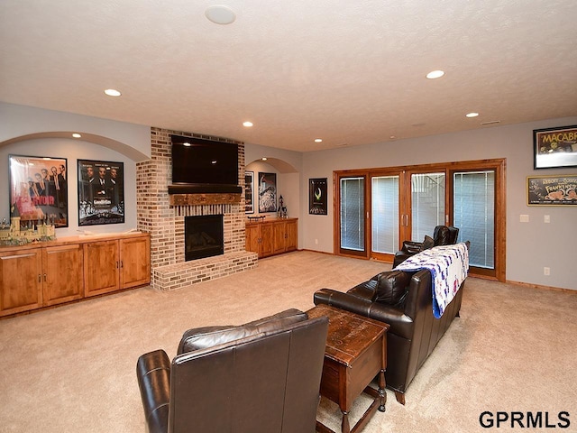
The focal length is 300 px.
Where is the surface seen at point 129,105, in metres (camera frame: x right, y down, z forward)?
(-1.95, -1.35, 3.69)

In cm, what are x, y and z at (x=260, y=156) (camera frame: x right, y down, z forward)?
(-62, -132, 661)

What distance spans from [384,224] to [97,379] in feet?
18.4

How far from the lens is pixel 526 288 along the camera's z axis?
4770mm

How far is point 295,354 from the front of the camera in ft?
4.25

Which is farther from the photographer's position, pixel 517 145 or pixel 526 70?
pixel 517 145

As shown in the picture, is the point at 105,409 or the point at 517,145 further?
the point at 517,145

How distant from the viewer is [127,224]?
17.1 feet

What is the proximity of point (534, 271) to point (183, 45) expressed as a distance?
227 inches

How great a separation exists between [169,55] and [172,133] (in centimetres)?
294

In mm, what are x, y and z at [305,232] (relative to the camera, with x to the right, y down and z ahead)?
(443, 419, 7988)

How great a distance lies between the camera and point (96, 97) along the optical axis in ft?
11.1

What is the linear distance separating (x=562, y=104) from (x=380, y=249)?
3849 mm

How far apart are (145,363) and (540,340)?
11.9 feet

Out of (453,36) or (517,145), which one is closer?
(453,36)

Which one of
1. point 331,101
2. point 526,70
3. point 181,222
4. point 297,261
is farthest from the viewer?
point 297,261

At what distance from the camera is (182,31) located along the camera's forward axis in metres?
2.05

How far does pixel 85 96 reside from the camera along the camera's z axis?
10.9ft

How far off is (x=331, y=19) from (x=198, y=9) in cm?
82

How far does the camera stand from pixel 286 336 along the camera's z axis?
123 cm

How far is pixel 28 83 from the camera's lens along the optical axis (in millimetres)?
2936

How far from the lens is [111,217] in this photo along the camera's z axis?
4.99 m

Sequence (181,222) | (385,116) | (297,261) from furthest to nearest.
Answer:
(297,261), (181,222), (385,116)
